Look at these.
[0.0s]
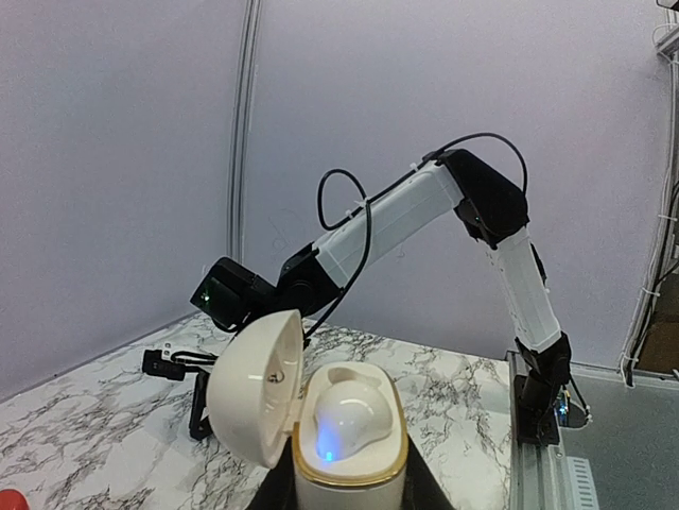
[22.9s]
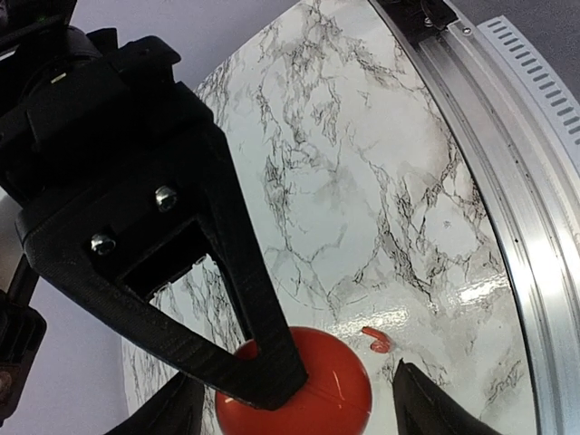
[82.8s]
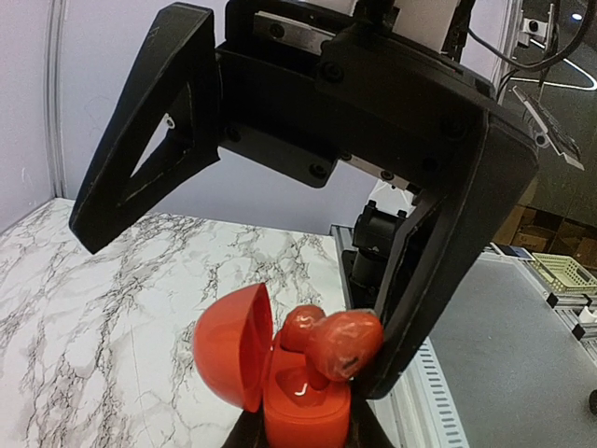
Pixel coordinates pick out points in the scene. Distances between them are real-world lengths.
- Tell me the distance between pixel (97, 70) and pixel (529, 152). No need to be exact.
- 80 centimeters
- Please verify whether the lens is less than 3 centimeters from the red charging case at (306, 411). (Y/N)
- N
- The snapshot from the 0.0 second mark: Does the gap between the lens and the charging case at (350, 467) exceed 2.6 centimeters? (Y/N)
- Y
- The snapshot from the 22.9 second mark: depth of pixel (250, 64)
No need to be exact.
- 48 centimeters
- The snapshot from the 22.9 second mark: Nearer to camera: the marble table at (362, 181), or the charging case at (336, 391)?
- the charging case
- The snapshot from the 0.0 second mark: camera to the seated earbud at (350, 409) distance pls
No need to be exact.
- 6 centimeters
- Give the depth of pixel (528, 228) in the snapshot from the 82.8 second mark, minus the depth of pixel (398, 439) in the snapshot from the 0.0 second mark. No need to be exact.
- 249 centimeters
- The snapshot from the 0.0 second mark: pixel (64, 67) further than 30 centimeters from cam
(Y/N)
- Y
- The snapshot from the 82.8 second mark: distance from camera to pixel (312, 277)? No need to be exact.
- 53 centimeters
